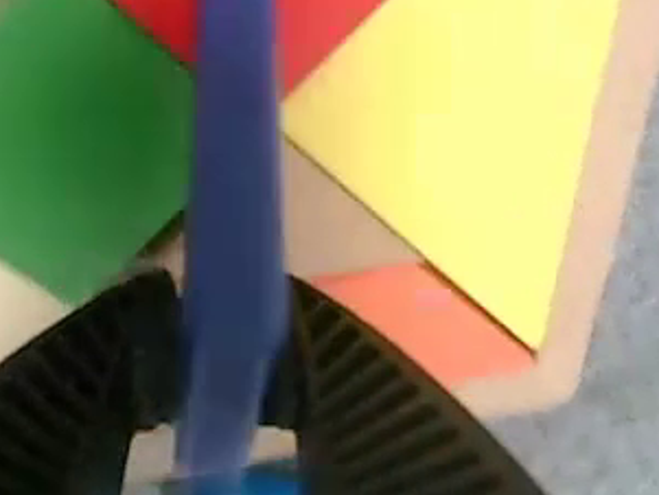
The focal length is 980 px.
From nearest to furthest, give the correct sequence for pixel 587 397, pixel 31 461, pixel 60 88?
pixel 31 461
pixel 60 88
pixel 587 397

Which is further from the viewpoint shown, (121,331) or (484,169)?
(484,169)

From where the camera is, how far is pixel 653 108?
16.6 centimetres

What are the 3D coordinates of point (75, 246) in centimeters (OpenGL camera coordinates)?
(-3.4, 0.0, -13.2)

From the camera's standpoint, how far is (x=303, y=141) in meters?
0.14

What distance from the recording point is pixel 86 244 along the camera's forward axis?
5.20 inches

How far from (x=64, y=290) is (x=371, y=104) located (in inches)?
1.95

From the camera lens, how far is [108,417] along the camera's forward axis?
10.6cm

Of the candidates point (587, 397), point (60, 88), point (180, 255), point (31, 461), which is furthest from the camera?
point (587, 397)

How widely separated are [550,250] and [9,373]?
91 mm

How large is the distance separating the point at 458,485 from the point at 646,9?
81 mm

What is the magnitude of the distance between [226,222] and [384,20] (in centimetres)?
4.0

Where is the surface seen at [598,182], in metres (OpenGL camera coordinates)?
(0.042, 0.010, -0.159)

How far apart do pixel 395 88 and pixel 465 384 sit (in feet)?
0.20

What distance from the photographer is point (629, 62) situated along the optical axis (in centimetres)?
14.8

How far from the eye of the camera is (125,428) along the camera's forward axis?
113mm

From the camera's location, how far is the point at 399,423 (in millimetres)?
106

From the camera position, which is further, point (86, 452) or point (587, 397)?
point (587, 397)

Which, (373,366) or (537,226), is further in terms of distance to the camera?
(537,226)

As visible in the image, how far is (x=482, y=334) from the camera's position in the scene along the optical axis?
0.17 metres

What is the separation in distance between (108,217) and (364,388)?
1.71 inches

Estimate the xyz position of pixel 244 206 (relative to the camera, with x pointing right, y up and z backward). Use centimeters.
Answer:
(-0.9, 0.4, -10.8)

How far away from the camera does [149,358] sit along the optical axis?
4.58 inches
